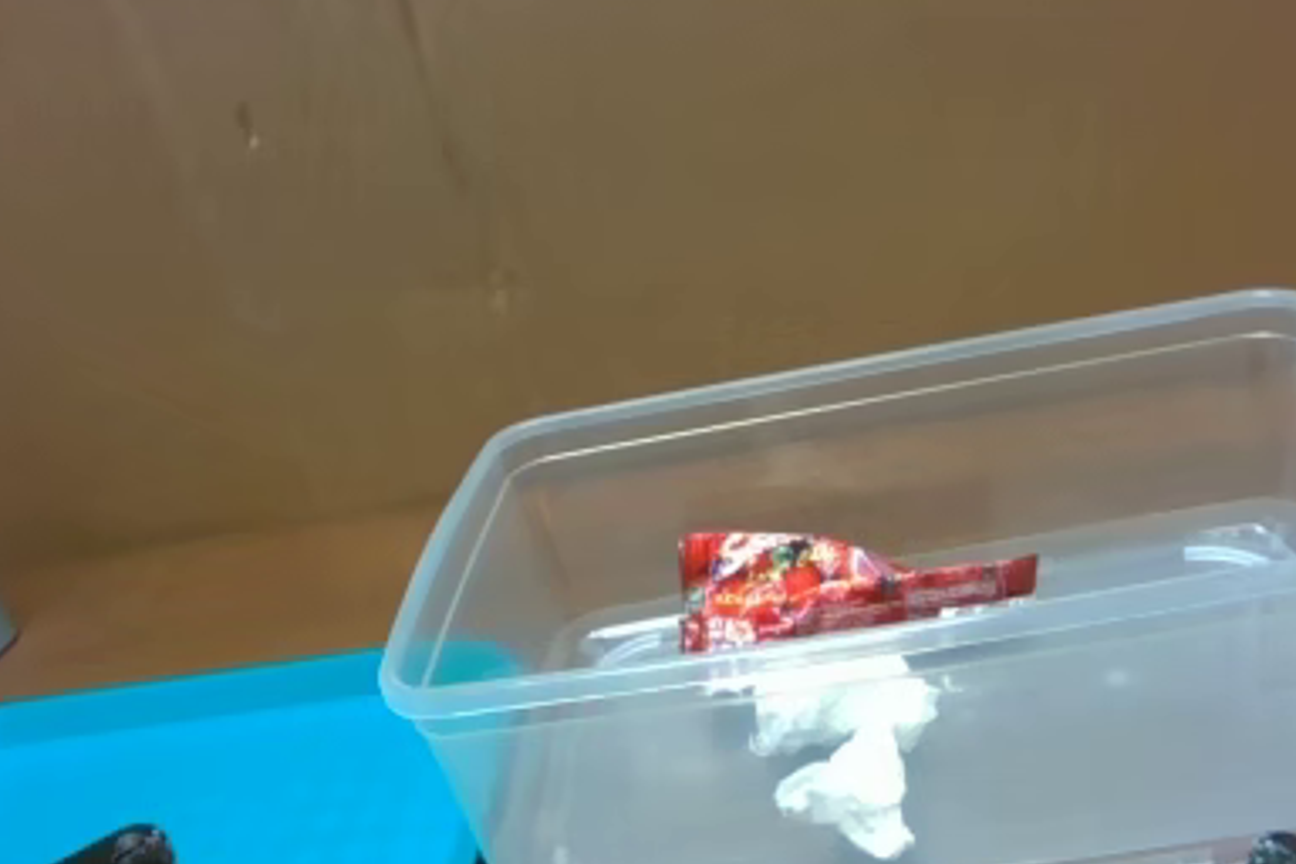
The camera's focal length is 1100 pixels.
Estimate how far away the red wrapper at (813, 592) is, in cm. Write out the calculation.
Actual size: about 12.9 cm
Edge pixels: (686, 592), (1031, 592)
Apparent size = 1031 - 686 = 345 px
Distance from the camera = focal length * actual size / apparent size = 1100 * 12.9 / 345 = 41.1 cm
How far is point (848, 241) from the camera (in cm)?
57.5
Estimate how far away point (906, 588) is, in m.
0.405
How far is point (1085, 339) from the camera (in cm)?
41.3
